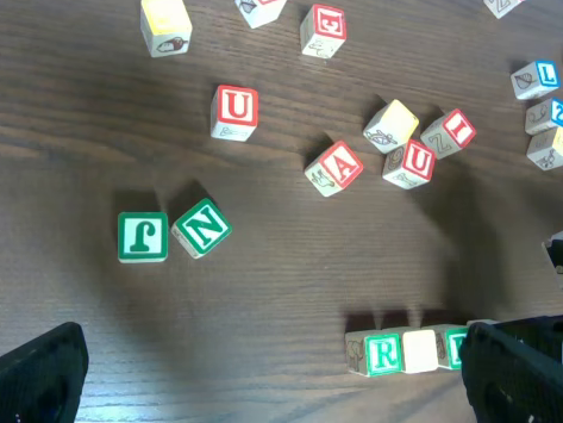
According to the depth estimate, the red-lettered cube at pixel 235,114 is 28.3 cm from the camera.
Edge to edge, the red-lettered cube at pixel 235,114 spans 3.4 cm.
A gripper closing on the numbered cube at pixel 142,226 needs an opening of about 3.0 cm.
